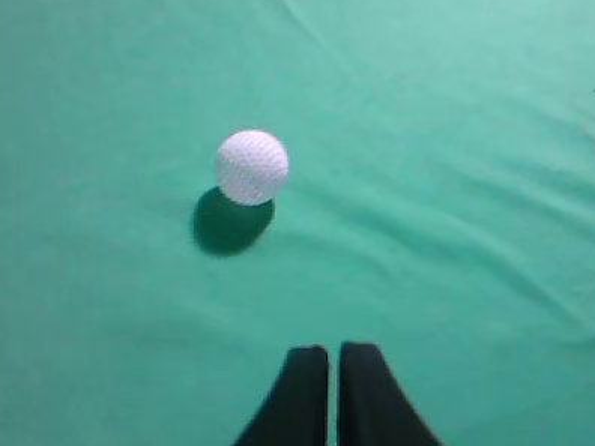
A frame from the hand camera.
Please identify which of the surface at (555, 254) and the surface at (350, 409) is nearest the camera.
the surface at (350, 409)

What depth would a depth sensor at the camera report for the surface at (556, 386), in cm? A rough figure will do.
35 cm

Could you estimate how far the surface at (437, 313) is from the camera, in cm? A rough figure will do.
37 cm

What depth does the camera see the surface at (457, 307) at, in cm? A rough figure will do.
37 cm

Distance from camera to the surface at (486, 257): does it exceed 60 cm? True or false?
false

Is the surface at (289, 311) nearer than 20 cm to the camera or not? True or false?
false

